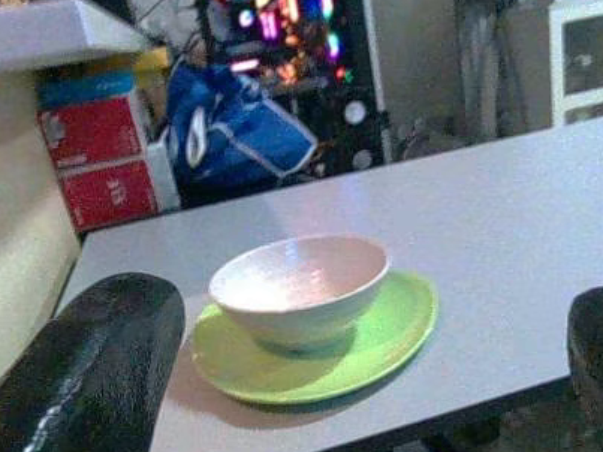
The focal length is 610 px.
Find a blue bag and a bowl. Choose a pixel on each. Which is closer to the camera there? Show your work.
Blue bag: at (234, 139), depth ≈ 107.3 cm
Bowl: at (297, 292), depth ≈ 54.7 cm
Compare the depths: 54.7 < 107.3
Closer: bowl
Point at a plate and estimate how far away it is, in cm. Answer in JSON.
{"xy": [250, 371], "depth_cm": 47.2}
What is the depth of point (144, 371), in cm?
8.5
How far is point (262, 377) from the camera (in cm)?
46.1
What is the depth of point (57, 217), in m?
0.925
